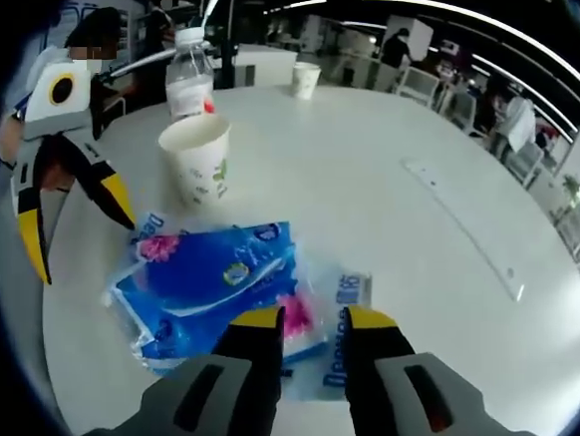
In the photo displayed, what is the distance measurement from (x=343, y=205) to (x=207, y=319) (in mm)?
180

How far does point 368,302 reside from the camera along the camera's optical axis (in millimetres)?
138

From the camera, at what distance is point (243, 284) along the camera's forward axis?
130 mm

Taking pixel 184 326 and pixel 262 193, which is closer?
pixel 184 326

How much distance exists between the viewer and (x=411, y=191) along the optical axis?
0.263m

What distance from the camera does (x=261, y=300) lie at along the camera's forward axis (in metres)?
0.132

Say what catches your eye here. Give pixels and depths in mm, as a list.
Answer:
- white round table (400,230): 212 mm
- soft tissue pack (216,290): 126 mm

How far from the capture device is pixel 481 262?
0.607 ft

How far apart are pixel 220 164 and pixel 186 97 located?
0.298 feet

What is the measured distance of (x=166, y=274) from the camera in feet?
0.426

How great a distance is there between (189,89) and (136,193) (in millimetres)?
144

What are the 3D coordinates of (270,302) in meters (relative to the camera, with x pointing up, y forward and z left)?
(-0.057, 0.135, 0.014)

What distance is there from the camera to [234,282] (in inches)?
5.17

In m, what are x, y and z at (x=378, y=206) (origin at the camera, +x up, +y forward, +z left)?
(0.014, 0.235, -0.104)

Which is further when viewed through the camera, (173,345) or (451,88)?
(451,88)

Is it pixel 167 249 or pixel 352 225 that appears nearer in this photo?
pixel 167 249

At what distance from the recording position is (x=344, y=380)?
0.330 ft

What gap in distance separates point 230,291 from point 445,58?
11.787ft
